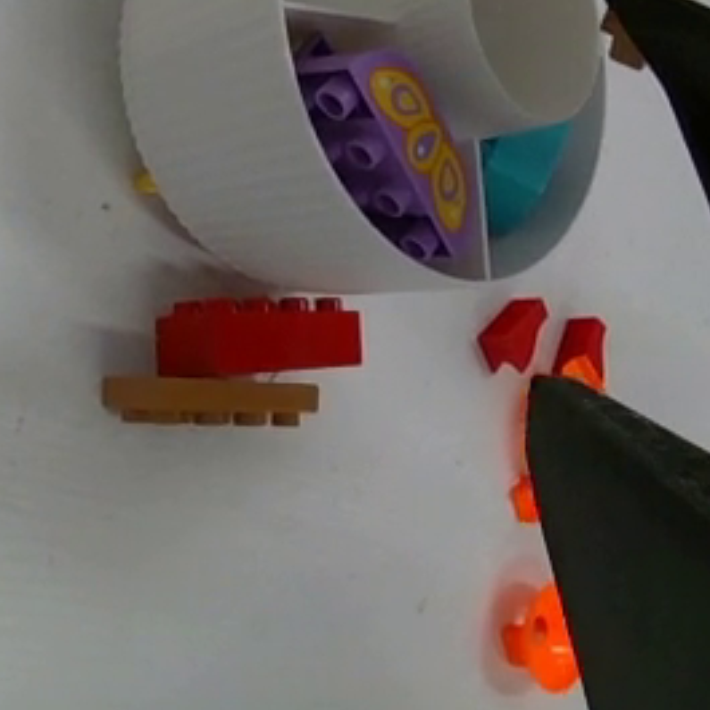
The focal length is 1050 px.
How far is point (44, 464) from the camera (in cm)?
31.1
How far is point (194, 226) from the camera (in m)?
0.320
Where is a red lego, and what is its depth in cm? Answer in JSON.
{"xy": [221, 336], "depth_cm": 31.8}
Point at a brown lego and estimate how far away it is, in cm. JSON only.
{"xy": [207, 403], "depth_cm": 31.7}
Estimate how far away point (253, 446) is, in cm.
36.4
